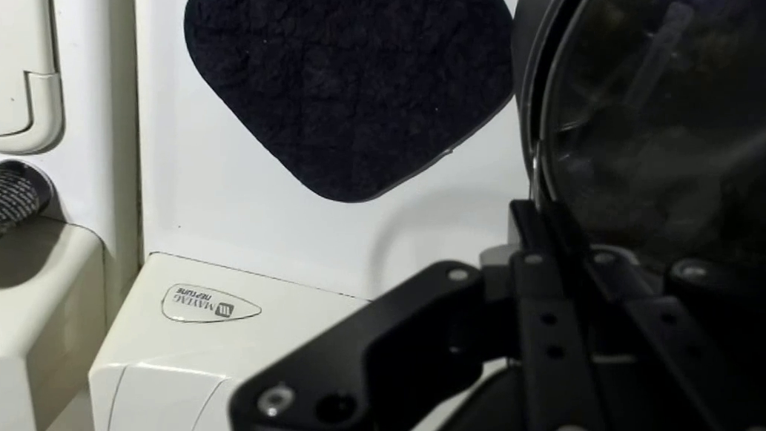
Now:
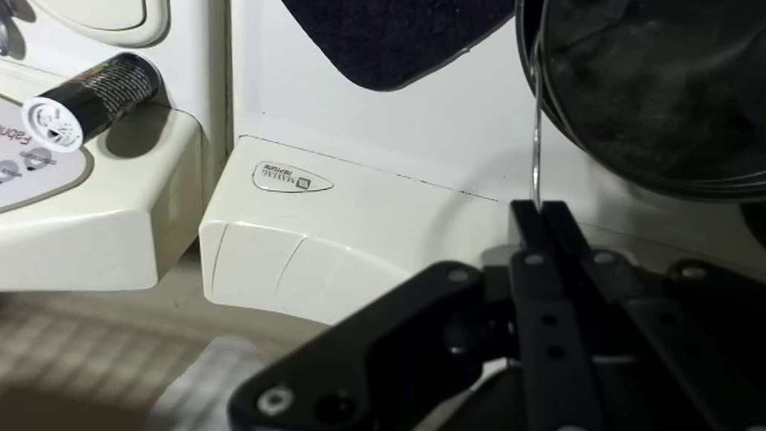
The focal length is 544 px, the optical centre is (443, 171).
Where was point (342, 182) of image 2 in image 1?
[272, 307]
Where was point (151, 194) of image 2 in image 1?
[28, 334]
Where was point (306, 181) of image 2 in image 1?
[228, 307]
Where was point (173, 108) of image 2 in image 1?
[68, 223]
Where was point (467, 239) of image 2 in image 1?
hidden
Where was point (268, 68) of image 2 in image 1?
[183, 176]
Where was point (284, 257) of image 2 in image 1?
[198, 404]
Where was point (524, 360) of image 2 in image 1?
on the gripper
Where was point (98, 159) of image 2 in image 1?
out of view
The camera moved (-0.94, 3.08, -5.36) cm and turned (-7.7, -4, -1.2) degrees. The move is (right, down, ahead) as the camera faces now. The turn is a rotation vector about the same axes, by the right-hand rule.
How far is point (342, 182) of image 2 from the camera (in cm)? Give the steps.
Same point in image 1: (272, 307)
Lens distortion: small
Corrected for the turn = (272, 307) rotated by (7.7, 4, 1.2) degrees = (314, 227)
Parallax in y = 227 - 182 = 45 px
Pixels from centre = 227 - 171 = 56 px
Depth = (focal length * move down - pixels from centre * move ahead) / parallax = (544 * 3.08 - 56 * (-5.36)) / 45 = (1675.52 - (-300.16)) / 45 = 1975.68 / 45 = 43.9 cm
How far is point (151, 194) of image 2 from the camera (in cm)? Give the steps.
Same point in image 1: (28, 334)
Lens distortion: small
Corrected for the turn = (28, 334) rotated by (7.7, 4, 1.2) degrees = (93, 244)
Parallax in x = 93 - 151 = -58 px
Pixels from centre = 93 - 443 = -350 px
Depth = (focal length * move right - pixels from centre * move ahead) / parallax = (544 * (-0.94) - (-350) * (-5.36)) / (-58) = (-511.36 - 1876) / (-58) = -2387.36 / (-58) = 41.2 cm
